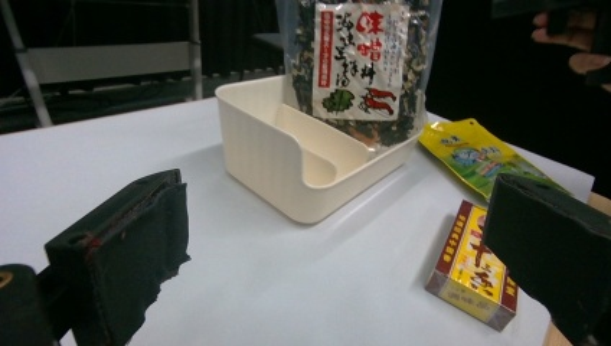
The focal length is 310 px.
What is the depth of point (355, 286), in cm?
24.4
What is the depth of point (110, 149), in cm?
35.0
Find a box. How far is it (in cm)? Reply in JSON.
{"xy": [297, 162], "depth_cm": 24.7}
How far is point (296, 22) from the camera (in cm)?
33.6
